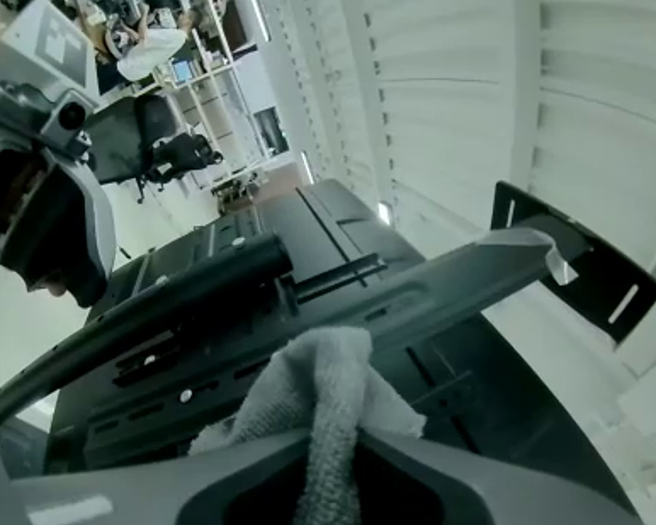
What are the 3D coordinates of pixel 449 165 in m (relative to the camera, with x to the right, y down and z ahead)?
(0.961, -0.805, 1.916)

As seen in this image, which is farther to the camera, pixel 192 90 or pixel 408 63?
pixel 192 90

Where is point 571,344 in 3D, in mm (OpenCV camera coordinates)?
(1602, 485, 1213)

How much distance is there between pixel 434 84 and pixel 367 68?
0.929m

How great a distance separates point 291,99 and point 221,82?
1.357 meters

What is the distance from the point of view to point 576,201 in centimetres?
99.8

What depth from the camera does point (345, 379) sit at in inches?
3.69

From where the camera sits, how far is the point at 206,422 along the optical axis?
0.161 m

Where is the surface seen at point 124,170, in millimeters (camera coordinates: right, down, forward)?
(-921, -441, 1004)

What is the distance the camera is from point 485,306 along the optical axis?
180 millimetres

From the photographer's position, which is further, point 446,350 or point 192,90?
point 192,90

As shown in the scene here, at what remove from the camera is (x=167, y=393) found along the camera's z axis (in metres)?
0.189

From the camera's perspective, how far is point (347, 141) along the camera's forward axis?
12.317ft

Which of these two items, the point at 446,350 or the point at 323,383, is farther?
the point at 446,350

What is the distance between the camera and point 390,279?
22.2 cm

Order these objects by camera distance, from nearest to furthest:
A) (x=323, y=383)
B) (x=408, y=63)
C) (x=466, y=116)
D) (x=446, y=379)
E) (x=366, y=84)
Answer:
(x=323, y=383) → (x=446, y=379) → (x=466, y=116) → (x=408, y=63) → (x=366, y=84)

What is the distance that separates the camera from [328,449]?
80mm

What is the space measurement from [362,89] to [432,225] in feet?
5.127

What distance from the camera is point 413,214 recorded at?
2820mm

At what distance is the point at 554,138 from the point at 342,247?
140.9 centimetres

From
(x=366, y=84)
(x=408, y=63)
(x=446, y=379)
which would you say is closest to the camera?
(x=446, y=379)

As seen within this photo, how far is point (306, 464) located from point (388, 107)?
9.582ft

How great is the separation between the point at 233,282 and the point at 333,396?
18.2 cm
